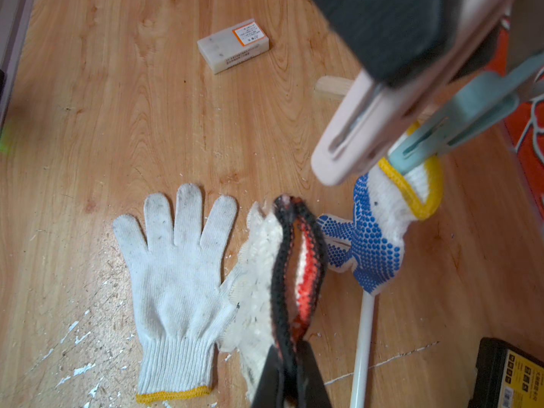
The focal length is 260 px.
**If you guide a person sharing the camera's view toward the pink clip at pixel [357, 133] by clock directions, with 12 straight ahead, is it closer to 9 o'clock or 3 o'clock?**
3 o'clock

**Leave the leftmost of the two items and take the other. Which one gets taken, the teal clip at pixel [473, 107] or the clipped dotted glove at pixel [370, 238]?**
the teal clip

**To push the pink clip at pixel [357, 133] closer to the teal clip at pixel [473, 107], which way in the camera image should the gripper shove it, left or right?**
right

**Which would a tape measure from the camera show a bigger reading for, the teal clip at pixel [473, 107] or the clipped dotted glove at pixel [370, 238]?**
the clipped dotted glove

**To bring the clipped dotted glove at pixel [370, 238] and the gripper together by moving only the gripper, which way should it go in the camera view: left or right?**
right

